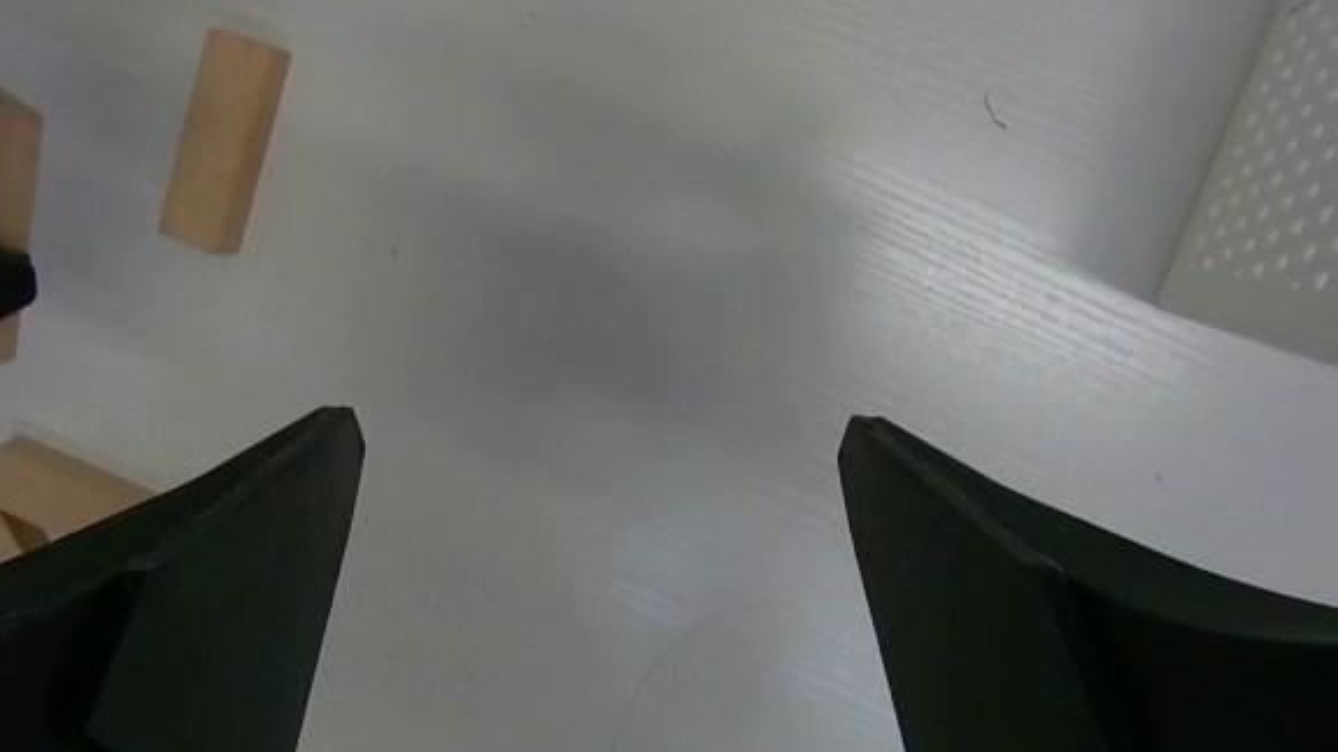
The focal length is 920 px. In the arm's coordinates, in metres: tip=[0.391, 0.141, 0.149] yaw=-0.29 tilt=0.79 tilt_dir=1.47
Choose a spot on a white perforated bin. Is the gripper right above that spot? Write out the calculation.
White perforated bin: at (1253, 273)
Spot straight below the gripper: (687, 329)
Gap right in the image ≈ 0.149 m
Gap up in the image ≈ 0.022 m
Image right, in the arm's axes = (cos(yaw), sin(yaw)) = (cos(-0.29), sin(-0.29)) = (0.958, -0.286)
Image up, in the arm's axes = (-sin(yaw), cos(yaw)) = (0.286, 0.958)
Move = gap right × image right + gap up × image up = 0.149 × (0.958, -0.286) + 0.022 × (0.286, 0.958) = (0.149, -0.022) m
Goal = tip + move = (0.391, 0.141) + (0.149, -0.022) = (0.540, 0.119) m
Length of the move = √(0.149² + (-0.022)²) = 0.151 m
Lined up (within 0.02 m)? 0.151 ≥ 0.02, so no
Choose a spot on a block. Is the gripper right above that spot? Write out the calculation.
Block: at (238, 80)
Spot straight below the gripper: (687, 329)
Gap right in the image ≈ -0.152 m
Gap up in the image ≈ 0.084 m
Image right, in the arm's axes = (cos(yaw), sin(yaw)) = (cos(-0.29), sin(-0.29)) = (0.958, -0.286)
Image up, in the arm's axes = (-sin(yaw), cos(yaw)) = (0.286, 0.958)
Move = gap right × image right + gap up × image up = -0.152 × (0.958, -0.286) + 0.084 × (0.286, 0.958) = (-0.122, 0.124) m
Goal = tip + move = (0.391, 0.141) + (-0.122, 0.124) = (0.269, 0.265) m
Length of the move = √((-0.122)² + 0.124²) = 0.174 m
Lined up (within 0.02 m)? 0.174 ≥ 0.02, so no
